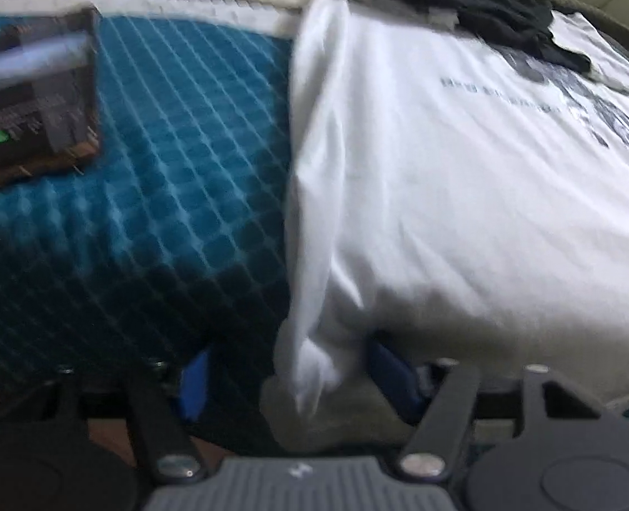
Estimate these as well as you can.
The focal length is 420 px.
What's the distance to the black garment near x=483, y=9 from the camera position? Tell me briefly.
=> I'd estimate 0.281 m.
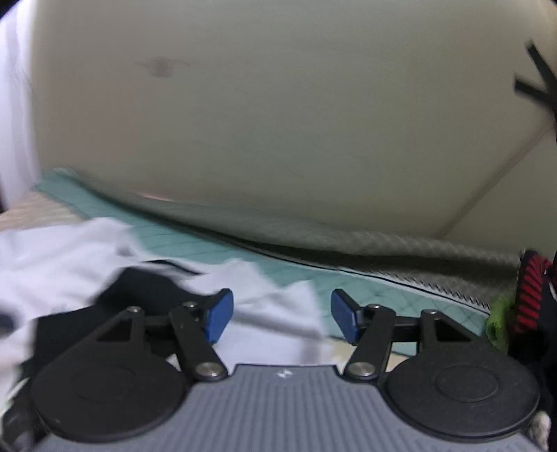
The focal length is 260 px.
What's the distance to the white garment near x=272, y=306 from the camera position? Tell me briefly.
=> I'd estimate 0.221 m.
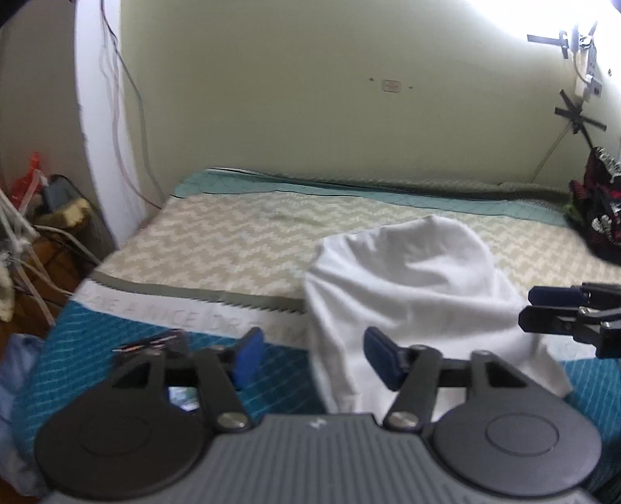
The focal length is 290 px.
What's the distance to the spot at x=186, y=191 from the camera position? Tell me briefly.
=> I'd estimate 0.567 m.
